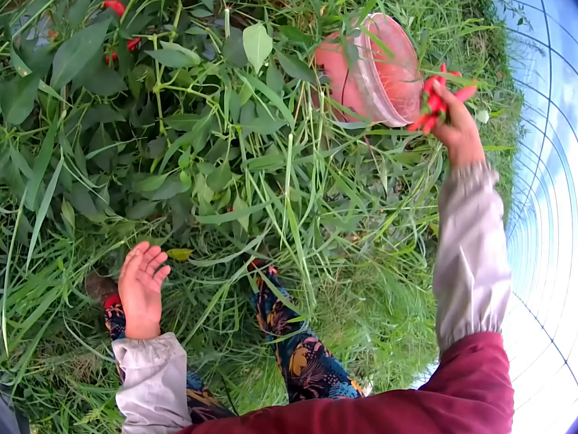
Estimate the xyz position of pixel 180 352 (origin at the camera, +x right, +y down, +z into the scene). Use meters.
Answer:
(-0.169, 0.217, 0.308)

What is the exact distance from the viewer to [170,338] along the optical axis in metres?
0.307

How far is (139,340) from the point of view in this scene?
0.899ft

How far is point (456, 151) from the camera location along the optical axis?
292mm

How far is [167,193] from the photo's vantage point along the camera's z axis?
0.324 m

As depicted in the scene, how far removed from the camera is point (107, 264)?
619mm

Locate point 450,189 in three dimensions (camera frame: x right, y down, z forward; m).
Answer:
(0.241, -0.039, 0.294)

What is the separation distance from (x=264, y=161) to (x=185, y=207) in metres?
0.184

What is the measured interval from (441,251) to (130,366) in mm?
488

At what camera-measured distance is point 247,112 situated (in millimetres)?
292

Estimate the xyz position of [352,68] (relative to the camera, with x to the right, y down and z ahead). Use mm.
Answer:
(139, -310, 420)

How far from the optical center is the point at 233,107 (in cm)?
25.5

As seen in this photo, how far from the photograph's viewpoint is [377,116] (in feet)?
1.603

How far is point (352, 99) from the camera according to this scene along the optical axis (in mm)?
501

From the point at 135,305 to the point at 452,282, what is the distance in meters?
0.454
